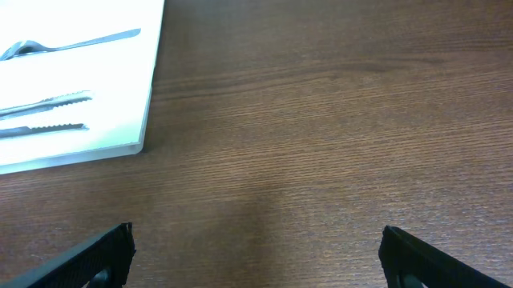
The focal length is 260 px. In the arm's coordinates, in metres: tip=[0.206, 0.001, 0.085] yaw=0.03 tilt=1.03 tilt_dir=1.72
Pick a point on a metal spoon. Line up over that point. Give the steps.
Metal spoon: at (27, 47)
Going straight down, the gripper lands at: (283, 275)
Offset right in the picture ≈ -0.334 m
Offset up in the picture ≈ 0.279 m
Picture right, in the arm's axes = (cos(yaw), sin(yaw)) = (cos(0.03), sin(0.03)) = (1.000, 0.030)
Picture up, in the arm's axes = (-sin(yaw), cos(yaw)) = (-0.030, 1.000)
Move = offset right × picture right + offset up × picture up = -0.334 × (1.000, 0.030) + 0.279 × (-0.030, 1.000) = (-0.342, 0.269) m
Goal = tip + move = (0.206, 0.001) + (-0.342, 0.269) = (-0.136, 0.270) m
Distance to move = √((-0.342)² + 0.269²) = 0.435 m
Already lined up (within 0.02 m)? 0.435 ≥ 0.02, so no
